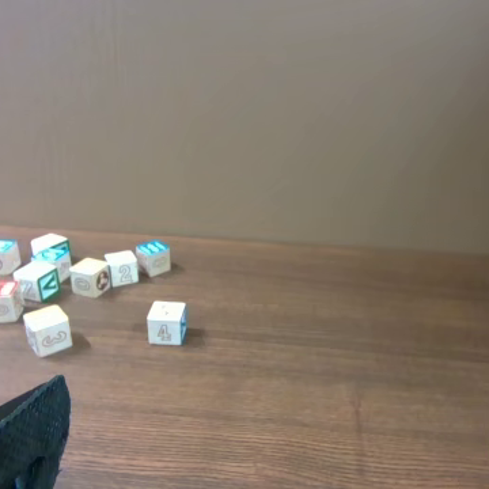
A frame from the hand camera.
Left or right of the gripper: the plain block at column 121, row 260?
I'd say left.

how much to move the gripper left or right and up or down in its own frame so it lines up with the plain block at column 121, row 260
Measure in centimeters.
Move 18.4 cm left and 15.3 cm down.

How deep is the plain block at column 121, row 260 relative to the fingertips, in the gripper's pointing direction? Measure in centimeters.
Around 37.1 cm forward.

